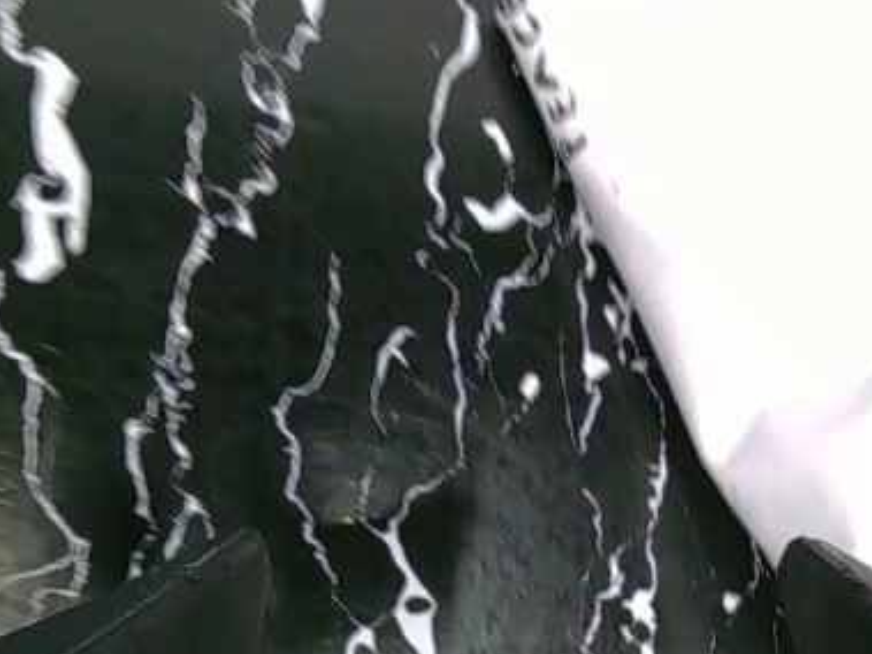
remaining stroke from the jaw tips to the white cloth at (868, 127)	7 inches
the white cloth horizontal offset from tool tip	4 inches to the right
